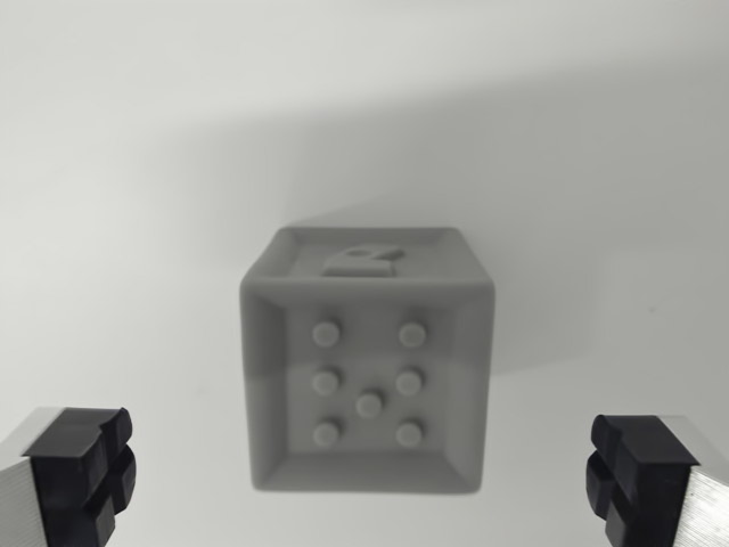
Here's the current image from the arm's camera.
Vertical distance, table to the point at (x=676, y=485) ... 4 inches
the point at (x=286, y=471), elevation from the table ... 2 inches
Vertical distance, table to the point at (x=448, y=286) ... 2 inches
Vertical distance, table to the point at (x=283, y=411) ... 2 inches
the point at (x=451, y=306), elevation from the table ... 2 inches
